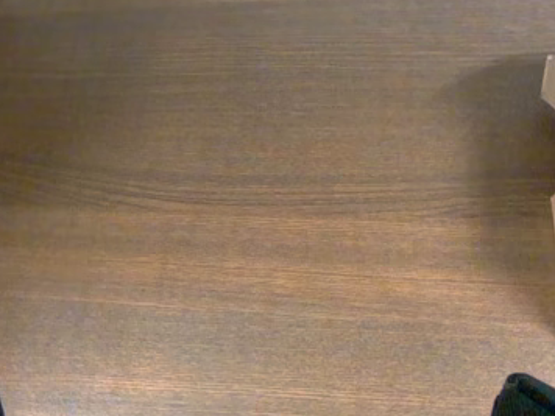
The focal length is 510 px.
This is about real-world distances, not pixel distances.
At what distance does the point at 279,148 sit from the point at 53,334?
292mm

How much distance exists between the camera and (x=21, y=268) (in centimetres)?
51.6

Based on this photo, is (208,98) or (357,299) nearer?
(357,299)

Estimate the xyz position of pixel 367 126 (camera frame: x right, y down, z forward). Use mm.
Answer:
(91, -83, 527)

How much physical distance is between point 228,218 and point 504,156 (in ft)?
0.900

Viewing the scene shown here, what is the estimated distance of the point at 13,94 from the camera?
2.001ft

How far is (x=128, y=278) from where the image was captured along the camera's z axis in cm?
49.6

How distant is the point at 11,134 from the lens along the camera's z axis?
58.5cm

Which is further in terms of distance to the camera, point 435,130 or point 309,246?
point 435,130

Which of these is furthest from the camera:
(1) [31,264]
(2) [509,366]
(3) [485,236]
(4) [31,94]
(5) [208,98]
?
(4) [31,94]

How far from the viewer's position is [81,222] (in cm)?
52.8

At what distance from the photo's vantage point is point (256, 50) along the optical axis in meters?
0.585

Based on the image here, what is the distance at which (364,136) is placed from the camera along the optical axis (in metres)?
0.524

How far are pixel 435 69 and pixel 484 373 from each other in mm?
309

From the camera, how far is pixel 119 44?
0.617 meters

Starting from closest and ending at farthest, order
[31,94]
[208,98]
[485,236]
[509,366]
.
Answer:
[509,366] → [485,236] → [208,98] → [31,94]

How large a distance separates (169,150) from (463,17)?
1.157 ft

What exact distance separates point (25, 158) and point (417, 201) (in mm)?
432

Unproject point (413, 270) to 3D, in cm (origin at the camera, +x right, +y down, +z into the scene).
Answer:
(12.4, 5.7, 46.4)

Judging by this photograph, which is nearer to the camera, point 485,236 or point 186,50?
point 485,236

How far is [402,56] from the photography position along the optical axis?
0.556 metres

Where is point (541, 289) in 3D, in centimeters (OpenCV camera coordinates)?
(22.9, 7.1, 44.3)

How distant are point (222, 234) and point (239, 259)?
0.032 m
